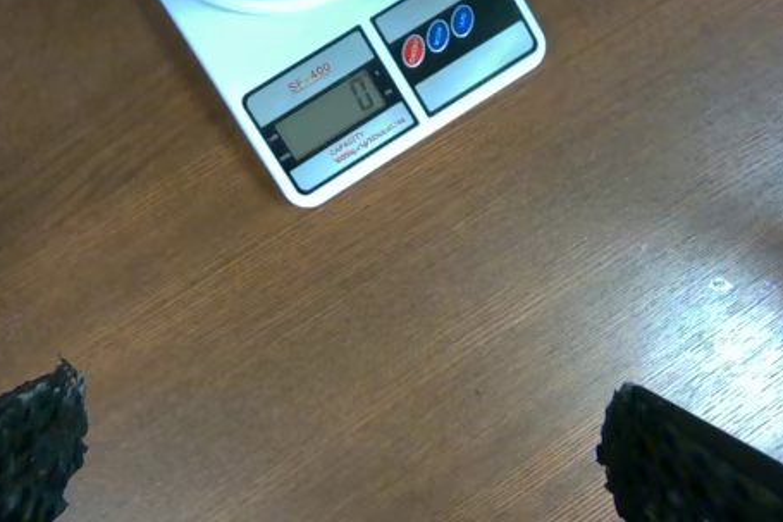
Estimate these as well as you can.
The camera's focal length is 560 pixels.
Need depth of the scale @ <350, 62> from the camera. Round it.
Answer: Roughly 11 inches
